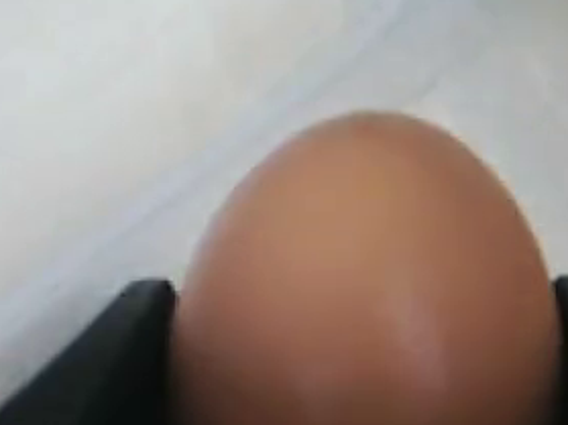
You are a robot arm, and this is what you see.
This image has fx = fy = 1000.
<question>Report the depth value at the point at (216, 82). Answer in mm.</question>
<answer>253 mm</answer>
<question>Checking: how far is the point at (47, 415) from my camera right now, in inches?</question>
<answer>3.5 in</answer>
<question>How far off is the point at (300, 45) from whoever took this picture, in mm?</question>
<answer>253 mm</answer>
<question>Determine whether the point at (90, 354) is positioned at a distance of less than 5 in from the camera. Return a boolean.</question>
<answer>true</answer>
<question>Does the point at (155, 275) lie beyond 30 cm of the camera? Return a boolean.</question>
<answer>false</answer>
